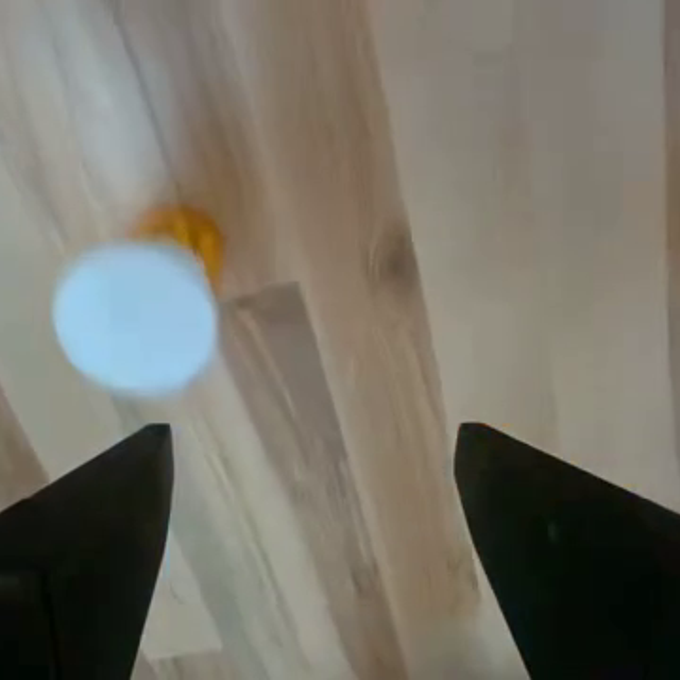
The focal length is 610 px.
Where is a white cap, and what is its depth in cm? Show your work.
Position in the image: (133, 310)
Endpoints: (53, 319), (216, 319)
Apparent span = 216 - 53 = 163 px
True span ≈ 4.5 cm
Distance from the camera = focal length * true span / apparent span = 610 * 4.5 / 163 = 16.8 cm
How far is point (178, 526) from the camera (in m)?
0.284
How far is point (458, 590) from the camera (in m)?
0.297
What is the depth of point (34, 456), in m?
0.270
